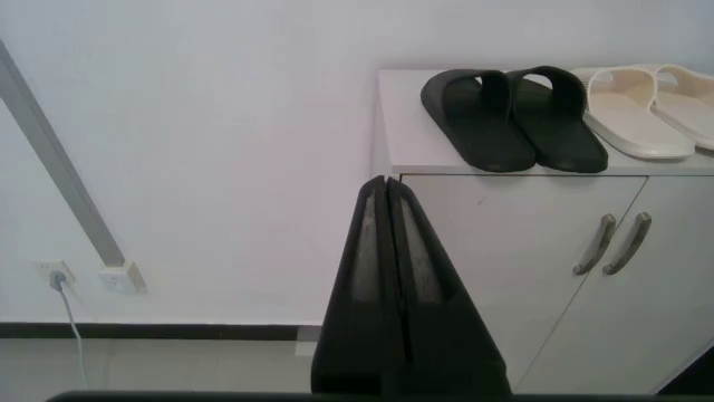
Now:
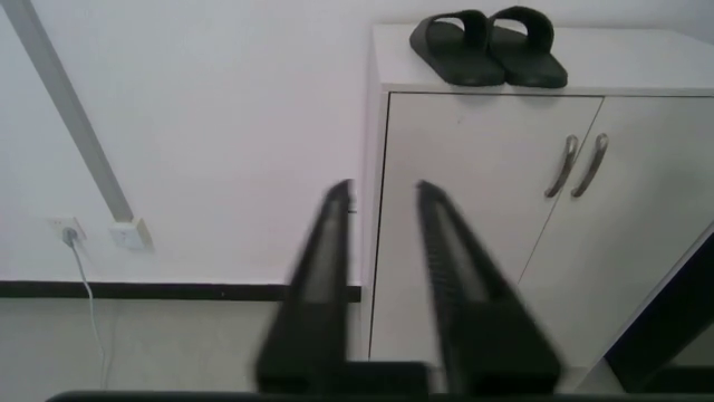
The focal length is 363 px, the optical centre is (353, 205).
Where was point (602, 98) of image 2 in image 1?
[646, 178]
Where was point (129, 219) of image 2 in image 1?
[120, 263]
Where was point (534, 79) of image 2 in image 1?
[570, 164]
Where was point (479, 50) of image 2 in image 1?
[500, 116]
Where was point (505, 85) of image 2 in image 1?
[536, 166]
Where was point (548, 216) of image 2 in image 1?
[574, 293]
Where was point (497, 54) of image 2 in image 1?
[523, 123]
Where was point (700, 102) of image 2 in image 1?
out of view
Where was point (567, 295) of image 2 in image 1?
[591, 363]
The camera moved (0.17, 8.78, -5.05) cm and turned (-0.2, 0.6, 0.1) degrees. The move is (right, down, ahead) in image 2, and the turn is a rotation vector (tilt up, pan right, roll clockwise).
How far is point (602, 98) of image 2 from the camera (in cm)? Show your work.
Match in image 1: (646, 178)
Lens distortion: small
Without the rotation = (646, 178) rotated by (0.2, -0.6, -0.1) degrees = (640, 176)
Parallax in y = 176 - 98 = 78 px
Pixels from centre = 176 - 205 = -29 px
Depth = (focal length · move down - pixels from centre · move ahead) / parallax = (363 · 8.78 - (-29) · (-5.05)) / 78 = (3187.14 - 146.45) / 78 = 3040.69 / 78 = 39.0 cm
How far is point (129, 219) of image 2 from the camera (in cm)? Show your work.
Match in image 1: (120, 263)
Lens distortion: small
Without the rotation = (120, 263) rotated by (0.2, -0.6, -0.1) degrees = (115, 263)
Parallax in y = 263 - 219 = 44 px
Pixels from centre = 263 - 205 = 58 px
Depth = (focal length · move down - pixels from centre · move ahead) / parallax = (363 · 8.78 - 58 · (-5.05)) / 44 = (3187.14 - (-292.9)) / 44 = 3480.04 / 44 = 79.1 cm
